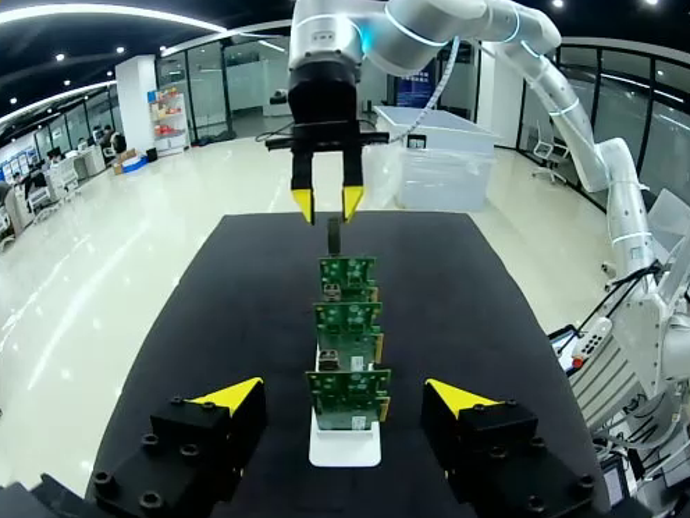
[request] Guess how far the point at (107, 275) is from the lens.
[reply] 1.89 meters.
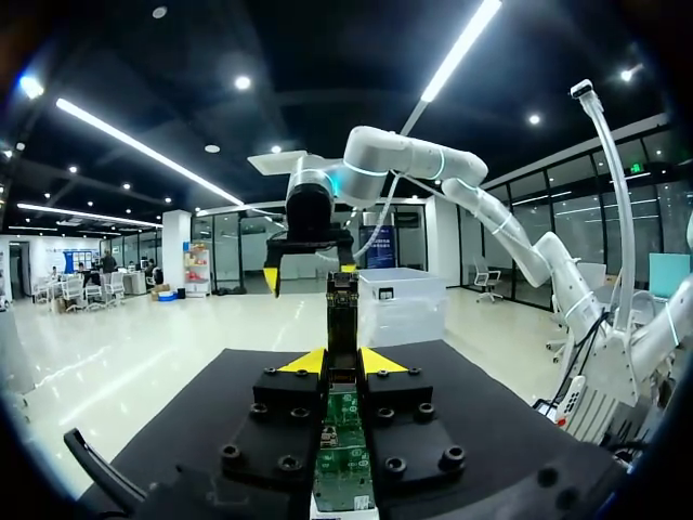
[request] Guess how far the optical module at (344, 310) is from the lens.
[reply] 0.11 meters.
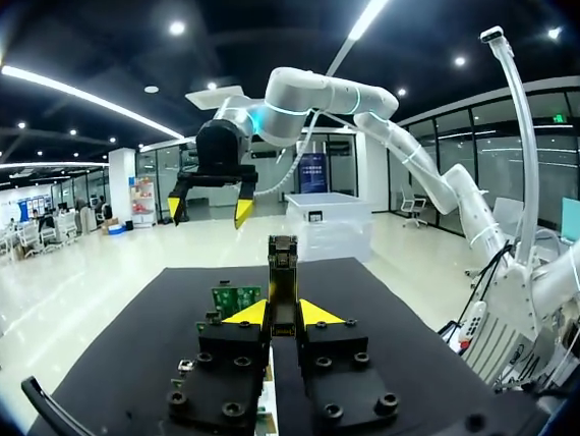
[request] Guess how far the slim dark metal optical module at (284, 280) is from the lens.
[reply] 0.11 meters.
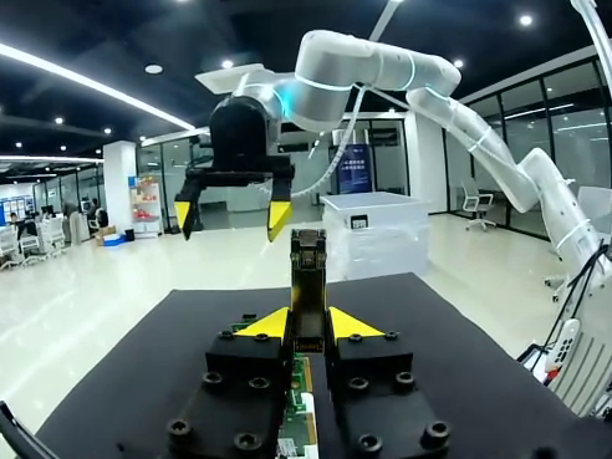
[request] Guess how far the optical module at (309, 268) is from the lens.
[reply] 0.11 meters.
